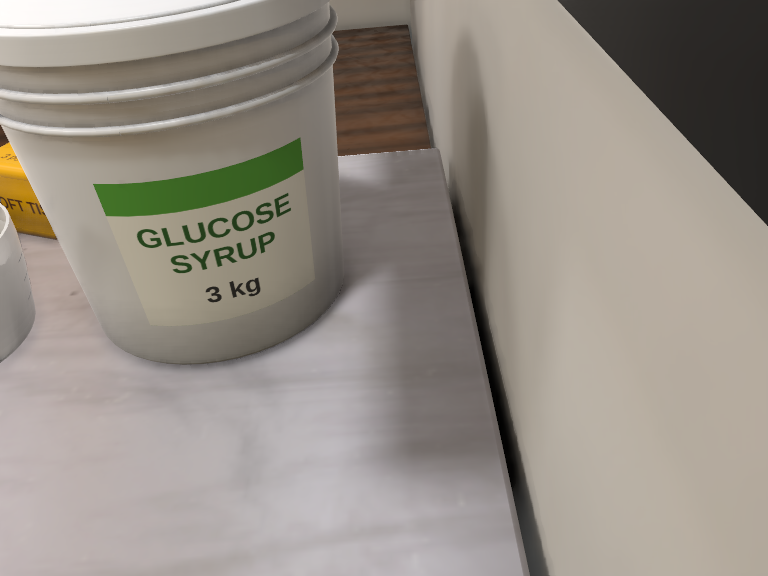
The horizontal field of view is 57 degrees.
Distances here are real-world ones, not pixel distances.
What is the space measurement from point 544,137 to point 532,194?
0.096 feet

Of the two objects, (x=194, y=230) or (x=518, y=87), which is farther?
(x=194, y=230)

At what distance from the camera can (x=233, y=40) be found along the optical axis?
0.270 meters

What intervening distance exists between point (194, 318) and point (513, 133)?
176 millimetres

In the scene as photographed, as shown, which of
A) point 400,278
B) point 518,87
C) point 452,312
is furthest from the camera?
point 400,278

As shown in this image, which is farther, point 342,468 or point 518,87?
point 342,468

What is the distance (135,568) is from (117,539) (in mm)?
18

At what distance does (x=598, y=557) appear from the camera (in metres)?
0.187

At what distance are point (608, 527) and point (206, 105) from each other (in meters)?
0.212

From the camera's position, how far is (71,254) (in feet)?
1.125

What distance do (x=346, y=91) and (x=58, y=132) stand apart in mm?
642

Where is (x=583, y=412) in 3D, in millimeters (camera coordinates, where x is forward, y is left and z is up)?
(191, -54, -34)

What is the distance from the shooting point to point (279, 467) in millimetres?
305

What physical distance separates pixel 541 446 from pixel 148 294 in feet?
0.633

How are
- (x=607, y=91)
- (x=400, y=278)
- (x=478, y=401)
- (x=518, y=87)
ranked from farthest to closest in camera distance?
(x=400, y=278) > (x=478, y=401) > (x=518, y=87) > (x=607, y=91)

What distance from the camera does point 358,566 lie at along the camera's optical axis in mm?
263

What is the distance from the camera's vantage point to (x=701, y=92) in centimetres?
7.6

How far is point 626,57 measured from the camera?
0.098 metres

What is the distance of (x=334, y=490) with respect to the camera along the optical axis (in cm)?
29.3

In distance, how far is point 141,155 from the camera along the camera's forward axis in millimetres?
287

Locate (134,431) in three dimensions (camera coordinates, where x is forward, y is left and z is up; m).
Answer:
(0.330, 0.117, -0.067)

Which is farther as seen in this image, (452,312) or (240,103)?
(452,312)

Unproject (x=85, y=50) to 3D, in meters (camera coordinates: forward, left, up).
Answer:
(0.256, 0.108, 0.086)
